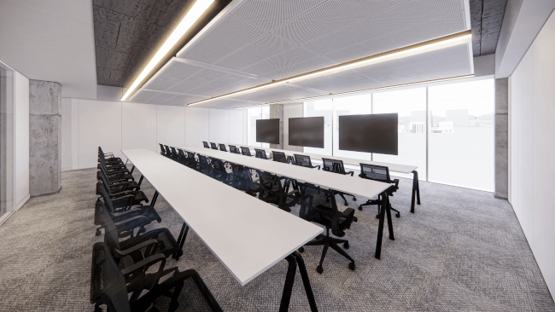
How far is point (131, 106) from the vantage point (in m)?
8.60

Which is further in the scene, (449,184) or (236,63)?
(449,184)

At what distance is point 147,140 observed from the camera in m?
9.16

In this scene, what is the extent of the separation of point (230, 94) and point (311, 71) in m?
3.52

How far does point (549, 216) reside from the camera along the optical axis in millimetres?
1998

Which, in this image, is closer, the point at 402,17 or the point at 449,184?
the point at 402,17

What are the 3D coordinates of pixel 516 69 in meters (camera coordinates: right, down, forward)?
(4.09, -1.48, 3.60)

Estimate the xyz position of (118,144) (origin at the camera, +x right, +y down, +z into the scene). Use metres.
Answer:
(-6.39, -0.46, 8.45)

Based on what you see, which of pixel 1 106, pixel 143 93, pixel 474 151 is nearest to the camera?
pixel 1 106

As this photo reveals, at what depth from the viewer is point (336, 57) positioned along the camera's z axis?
3451 mm

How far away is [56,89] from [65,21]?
3.79 metres

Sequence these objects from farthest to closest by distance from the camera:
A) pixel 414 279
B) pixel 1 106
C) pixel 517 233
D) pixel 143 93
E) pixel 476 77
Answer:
pixel 143 93 → pixel 476 77 → pixel 1 106 → pixel 517 233 → pixel 414 279

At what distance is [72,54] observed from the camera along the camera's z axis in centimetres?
297

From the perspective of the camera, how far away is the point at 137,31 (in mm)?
3314

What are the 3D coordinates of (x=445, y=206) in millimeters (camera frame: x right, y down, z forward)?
(3235, 979, 4059)

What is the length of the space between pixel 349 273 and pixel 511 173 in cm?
428

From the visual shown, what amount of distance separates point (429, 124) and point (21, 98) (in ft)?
30.8

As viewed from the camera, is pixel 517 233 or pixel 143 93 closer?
pixel 517 233

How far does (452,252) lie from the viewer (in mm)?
2537

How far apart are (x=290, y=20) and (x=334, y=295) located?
2751mm

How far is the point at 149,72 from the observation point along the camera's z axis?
14.3ft

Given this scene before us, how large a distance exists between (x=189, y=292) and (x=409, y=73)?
5.15 metres

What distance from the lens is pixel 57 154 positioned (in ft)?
15.6
